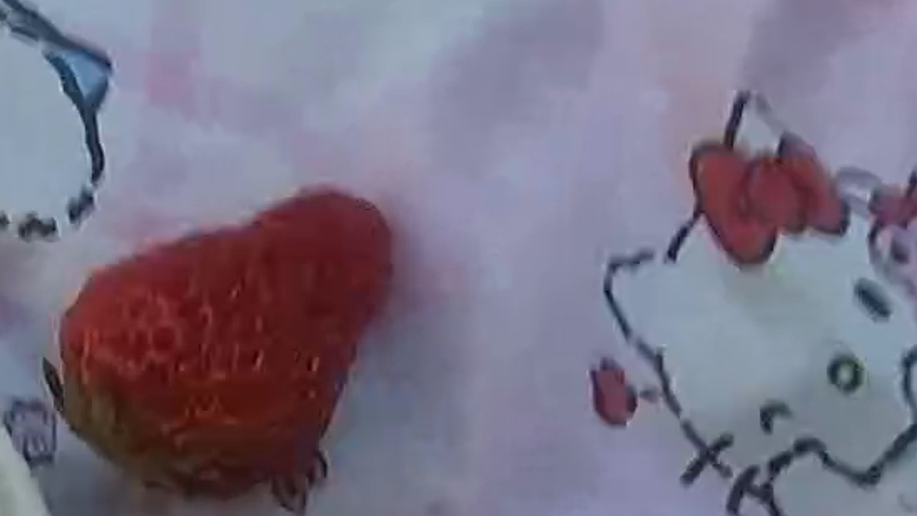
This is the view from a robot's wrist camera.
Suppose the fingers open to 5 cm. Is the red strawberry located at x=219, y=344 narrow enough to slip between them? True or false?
True.
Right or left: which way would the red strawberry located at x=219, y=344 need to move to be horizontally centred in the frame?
Right.
